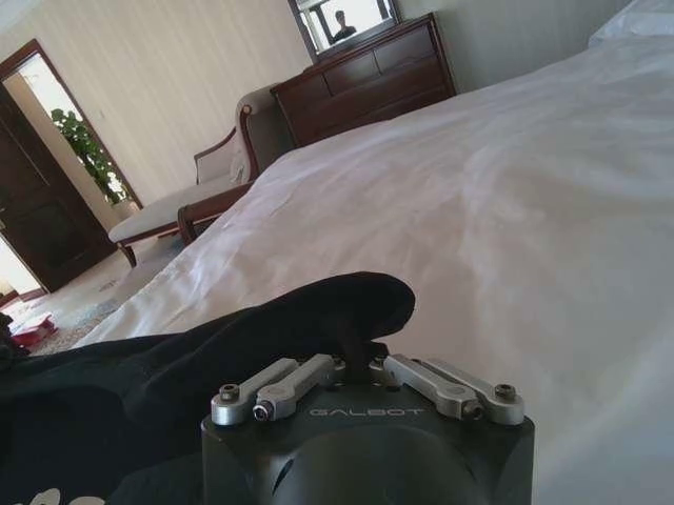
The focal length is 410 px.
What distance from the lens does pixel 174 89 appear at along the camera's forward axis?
3585 mm

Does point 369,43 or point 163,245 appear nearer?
point 369,43

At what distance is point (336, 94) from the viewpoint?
275.1 centimetres

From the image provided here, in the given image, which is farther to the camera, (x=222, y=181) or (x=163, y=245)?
(x=163, y=245)

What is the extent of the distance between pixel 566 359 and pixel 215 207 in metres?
1.501

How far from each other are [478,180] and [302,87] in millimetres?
2507

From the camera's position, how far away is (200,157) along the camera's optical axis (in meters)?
3.735

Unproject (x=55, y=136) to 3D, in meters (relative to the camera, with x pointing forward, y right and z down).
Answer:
(4.508, -3.053, -1.325)

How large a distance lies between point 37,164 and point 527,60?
4.703m

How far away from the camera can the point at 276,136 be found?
312.3 centimetres

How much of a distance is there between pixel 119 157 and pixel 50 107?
95.2 centimetres

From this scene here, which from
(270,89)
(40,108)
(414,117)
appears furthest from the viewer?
(40,108)

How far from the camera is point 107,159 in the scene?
163.58 inches

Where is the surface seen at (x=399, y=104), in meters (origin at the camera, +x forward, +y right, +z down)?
(2.671, 0.440, -0.985)

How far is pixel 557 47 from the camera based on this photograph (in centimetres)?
269.7

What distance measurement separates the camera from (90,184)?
4.773 metres

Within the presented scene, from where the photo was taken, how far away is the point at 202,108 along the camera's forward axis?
11.811ft
